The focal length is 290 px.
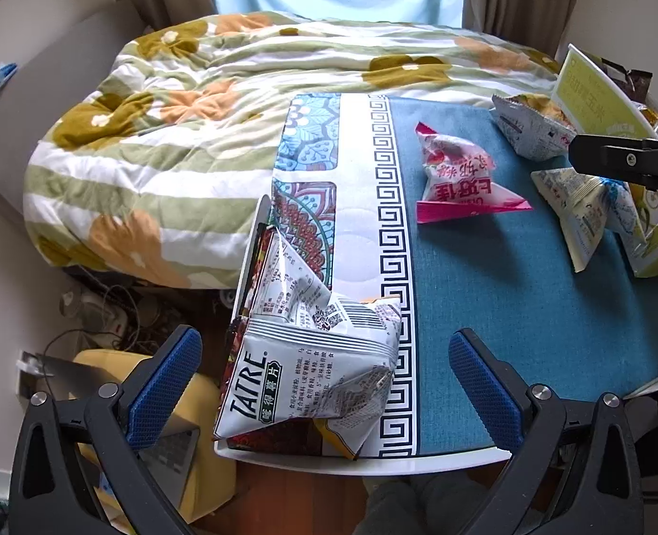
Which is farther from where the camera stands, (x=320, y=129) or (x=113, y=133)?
(x=113, y=133)

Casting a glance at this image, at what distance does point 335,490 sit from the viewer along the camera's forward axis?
708mm

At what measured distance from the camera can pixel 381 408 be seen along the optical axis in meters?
0.15

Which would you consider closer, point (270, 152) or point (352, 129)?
point (352, 129)

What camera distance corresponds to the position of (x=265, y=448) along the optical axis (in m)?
0.16

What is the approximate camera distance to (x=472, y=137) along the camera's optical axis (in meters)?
0.30

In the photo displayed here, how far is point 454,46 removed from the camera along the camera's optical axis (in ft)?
2.33

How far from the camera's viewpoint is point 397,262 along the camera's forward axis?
0.23 meters

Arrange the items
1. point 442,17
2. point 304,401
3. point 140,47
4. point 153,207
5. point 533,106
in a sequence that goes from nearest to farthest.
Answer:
point 304,401, point 533,106, point 153,207, point 140,47, point 442,17

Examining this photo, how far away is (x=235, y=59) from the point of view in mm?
762

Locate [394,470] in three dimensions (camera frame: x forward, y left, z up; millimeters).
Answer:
(147, -41, -127)

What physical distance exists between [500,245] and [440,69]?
28.48 inches

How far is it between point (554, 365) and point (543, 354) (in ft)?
0.05

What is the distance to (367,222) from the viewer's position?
0.25 meters

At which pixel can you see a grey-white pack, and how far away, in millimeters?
(312, 363), 124 millimeters

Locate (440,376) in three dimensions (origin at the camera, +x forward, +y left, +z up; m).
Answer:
(0.190, -0.080, -0.079)

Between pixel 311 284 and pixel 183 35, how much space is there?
1.18m

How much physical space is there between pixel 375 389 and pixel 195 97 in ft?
3.04
